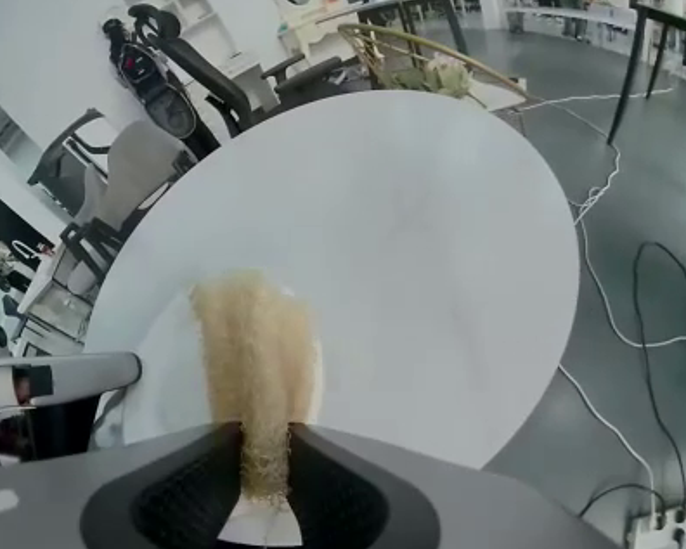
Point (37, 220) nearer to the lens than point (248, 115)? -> No
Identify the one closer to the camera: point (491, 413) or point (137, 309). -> Point (491, 413)
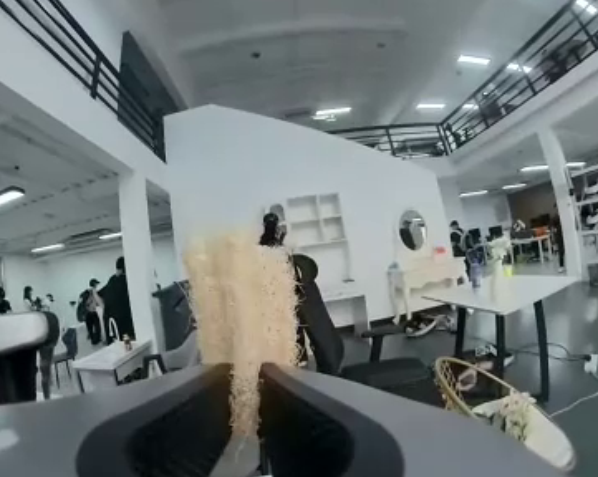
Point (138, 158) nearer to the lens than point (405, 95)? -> Yes
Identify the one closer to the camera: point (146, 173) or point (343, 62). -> Point (146, 173)
